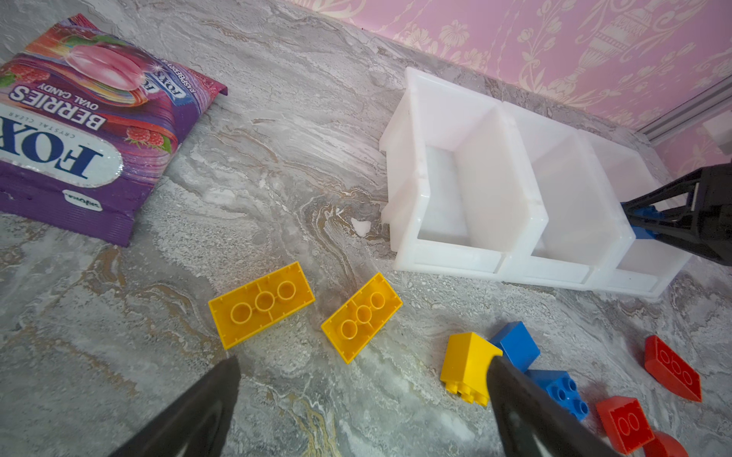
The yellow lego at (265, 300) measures 3.2 cm across.
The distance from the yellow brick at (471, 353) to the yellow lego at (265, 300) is 16.7 cm.
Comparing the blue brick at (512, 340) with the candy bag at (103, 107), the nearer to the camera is the candy bag.
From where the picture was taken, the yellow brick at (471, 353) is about 20.9 cm away.
